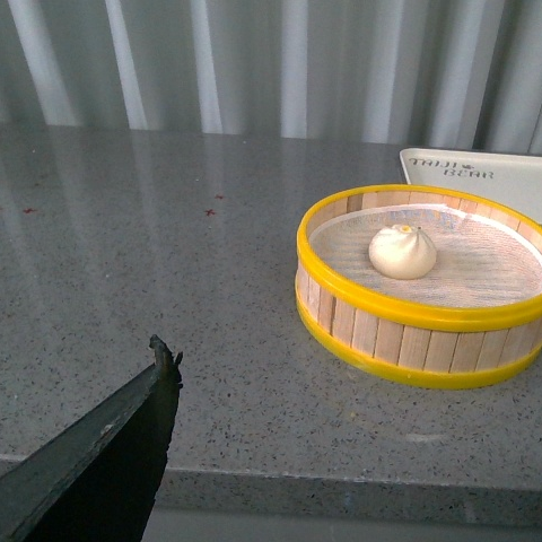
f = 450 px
### Give a pixel on the basket, and its distance along the optical axis in cm.
(431, 338), 29.4 cm

### Point to the bun.
(403, 252)

